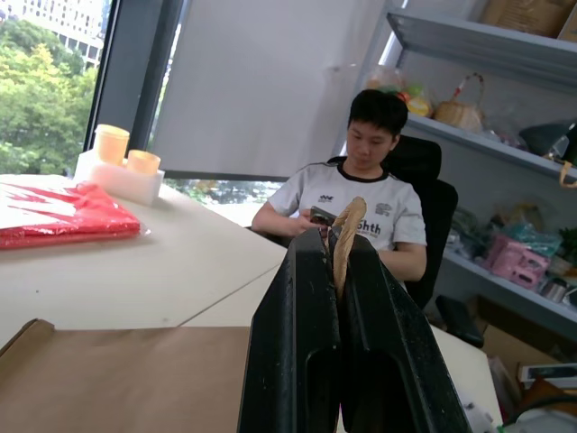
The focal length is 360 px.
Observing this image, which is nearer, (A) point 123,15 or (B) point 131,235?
(B) point 131,235

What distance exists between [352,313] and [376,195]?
3.742 feet

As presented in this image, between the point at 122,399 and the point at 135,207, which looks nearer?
the point at 122,399

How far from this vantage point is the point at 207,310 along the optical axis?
45.0 cm

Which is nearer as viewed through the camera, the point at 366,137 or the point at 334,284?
the point at 334,284

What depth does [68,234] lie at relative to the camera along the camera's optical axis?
46.4 centimetres

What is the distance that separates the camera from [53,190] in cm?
53.5

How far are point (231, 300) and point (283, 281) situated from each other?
440 mm

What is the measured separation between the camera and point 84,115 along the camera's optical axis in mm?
1075

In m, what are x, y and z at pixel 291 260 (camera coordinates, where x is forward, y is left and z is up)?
(0.074, 0.000, -0.009)

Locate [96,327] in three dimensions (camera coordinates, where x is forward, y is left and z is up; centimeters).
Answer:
(34.7, 19.0, -10.8)

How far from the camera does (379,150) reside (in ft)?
3.80

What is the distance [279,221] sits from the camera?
3.517 ft

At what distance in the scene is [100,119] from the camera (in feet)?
3.45

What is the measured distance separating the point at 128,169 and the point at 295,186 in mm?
657

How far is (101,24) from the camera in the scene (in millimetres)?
1025

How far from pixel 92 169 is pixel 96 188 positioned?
53mm
